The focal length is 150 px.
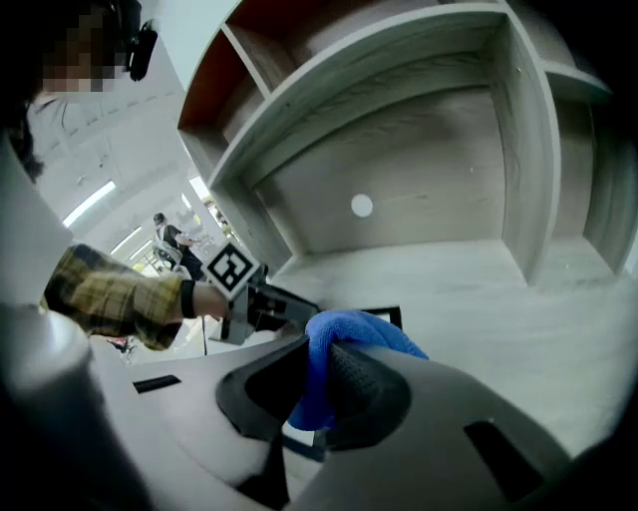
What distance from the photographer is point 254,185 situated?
419mm

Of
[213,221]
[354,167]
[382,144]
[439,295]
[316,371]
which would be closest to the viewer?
[316,371]

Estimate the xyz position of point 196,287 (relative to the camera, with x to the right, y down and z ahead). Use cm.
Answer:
(-18.3, 4.5, 18.6)

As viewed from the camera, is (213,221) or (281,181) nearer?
(281,181)

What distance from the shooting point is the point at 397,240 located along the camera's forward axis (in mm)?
333

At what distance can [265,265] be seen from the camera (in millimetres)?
267

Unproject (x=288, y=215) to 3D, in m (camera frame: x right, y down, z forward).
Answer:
(-0.096, -0.134, 0.453)

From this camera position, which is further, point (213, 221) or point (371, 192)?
point (213, 221)

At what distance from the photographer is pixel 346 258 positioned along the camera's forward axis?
1.281ft

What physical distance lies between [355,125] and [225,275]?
335mm

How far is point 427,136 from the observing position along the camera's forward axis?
0.179 meters

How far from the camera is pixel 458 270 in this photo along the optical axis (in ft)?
0.671

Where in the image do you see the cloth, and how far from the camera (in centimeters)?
(350, 329), 9.5 centimeters

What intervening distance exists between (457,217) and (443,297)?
0.171 metres

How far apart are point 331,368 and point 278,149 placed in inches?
16.17

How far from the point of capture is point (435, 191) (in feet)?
0.753

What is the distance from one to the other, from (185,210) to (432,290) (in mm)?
4820

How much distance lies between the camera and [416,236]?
0.993 feet
